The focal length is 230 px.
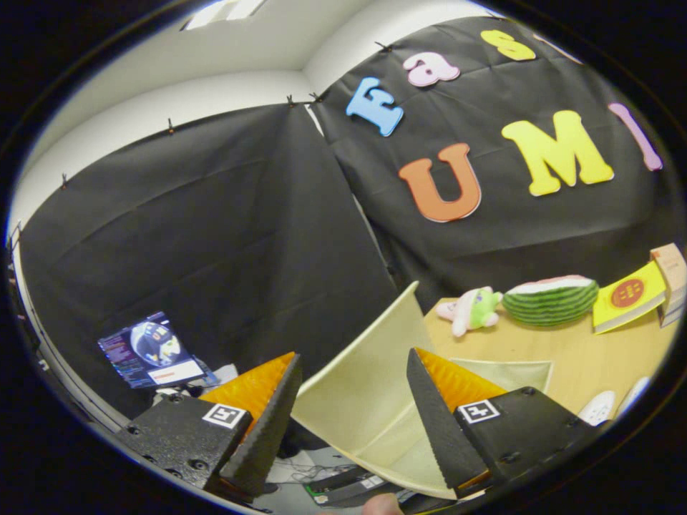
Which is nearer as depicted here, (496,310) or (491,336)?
(491,336)

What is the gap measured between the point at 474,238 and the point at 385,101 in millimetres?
736

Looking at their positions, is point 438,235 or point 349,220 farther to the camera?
point 349,220

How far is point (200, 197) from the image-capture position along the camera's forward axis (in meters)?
0.756

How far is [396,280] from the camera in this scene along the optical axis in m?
1.084

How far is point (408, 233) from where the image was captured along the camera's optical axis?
3.039 ft

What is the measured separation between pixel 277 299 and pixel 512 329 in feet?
2.832

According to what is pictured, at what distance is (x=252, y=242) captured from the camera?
860mm

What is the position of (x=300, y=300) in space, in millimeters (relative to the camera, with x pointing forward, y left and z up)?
(932, 177, -205)

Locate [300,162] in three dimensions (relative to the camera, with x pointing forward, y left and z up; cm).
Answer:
(93.2, 19.1, 48.2)

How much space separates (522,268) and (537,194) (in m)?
0.310

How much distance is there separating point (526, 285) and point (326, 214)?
2.665 feet

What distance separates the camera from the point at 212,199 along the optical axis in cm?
78.1

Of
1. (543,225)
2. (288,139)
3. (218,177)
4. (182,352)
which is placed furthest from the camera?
(288,139)

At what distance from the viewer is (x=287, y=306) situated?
3.000 ft

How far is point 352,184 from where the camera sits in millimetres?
1021

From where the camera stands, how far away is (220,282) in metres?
0.807
